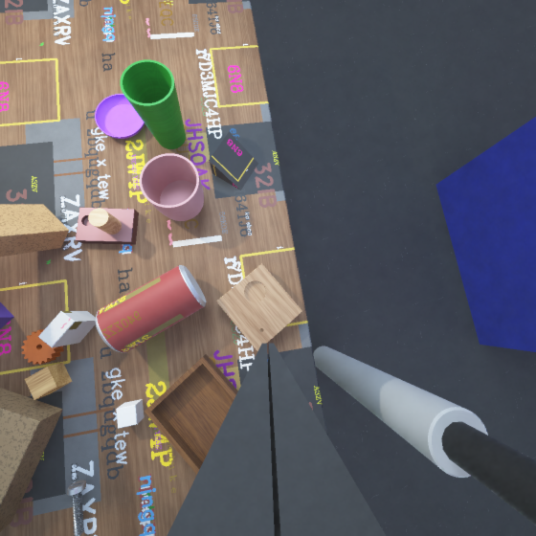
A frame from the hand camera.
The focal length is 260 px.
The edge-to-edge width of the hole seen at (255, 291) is 31 mm.
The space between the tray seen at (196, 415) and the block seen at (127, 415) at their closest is 11 mm.
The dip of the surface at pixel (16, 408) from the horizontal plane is 89 degrees.
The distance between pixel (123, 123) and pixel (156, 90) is 93 mm.
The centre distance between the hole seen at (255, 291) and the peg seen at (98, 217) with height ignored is 229 mm.
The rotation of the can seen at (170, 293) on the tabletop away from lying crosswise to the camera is 31 degrees.
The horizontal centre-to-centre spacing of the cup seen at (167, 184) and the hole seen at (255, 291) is 185 mm.
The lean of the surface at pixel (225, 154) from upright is 54 degrees.
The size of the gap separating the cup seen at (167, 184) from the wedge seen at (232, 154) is 27 mm.
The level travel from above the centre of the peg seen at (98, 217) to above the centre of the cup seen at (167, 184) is 105 mm.
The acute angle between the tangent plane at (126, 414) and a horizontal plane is 0 degrees.
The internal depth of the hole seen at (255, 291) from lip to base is 5 mm.
